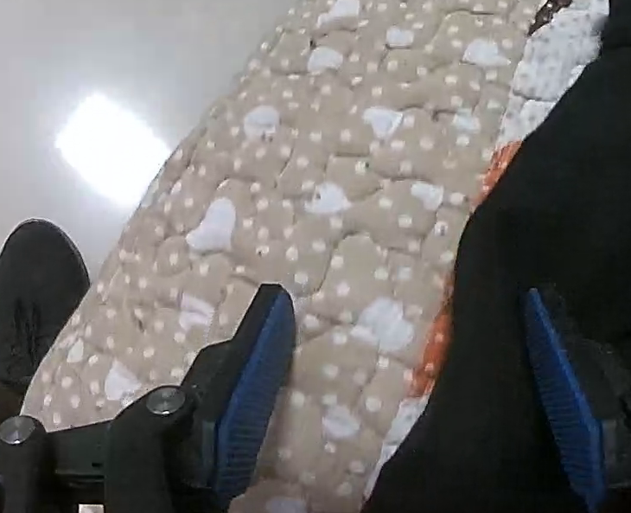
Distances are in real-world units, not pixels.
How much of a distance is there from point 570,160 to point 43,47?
1.710 ft

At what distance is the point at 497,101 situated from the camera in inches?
5.71

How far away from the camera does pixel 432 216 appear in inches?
5.43

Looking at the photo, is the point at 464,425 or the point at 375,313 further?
the point at 375,313

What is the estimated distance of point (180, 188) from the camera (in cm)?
17.0

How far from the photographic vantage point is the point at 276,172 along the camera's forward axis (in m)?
0.156

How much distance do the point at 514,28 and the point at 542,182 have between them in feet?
0.202

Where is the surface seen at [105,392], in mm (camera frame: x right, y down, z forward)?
(-62, 41, 144)

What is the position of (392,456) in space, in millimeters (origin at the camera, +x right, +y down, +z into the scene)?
(17, 48, 121)

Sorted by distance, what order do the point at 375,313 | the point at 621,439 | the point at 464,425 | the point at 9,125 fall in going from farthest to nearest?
1. the point at 9,125
2. the point at 375,313
3. the point at 464,425
4. the point at 621,439

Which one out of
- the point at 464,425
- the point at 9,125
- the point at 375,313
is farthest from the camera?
the point at 9,125

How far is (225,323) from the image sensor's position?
144 millimetres

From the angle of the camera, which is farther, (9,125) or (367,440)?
(9,125)

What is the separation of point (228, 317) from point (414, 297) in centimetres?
5.0

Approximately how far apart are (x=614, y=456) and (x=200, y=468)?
0.201ft

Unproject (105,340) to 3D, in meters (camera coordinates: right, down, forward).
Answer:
(-0.065, 0.027, 0.154)

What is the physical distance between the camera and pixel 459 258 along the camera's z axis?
132mm

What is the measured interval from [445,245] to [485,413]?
0.046 m

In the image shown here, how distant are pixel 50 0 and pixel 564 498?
0.595 meters

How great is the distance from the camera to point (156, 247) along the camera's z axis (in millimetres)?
163

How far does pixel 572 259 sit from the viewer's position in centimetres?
12.2

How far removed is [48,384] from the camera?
0.150 metres
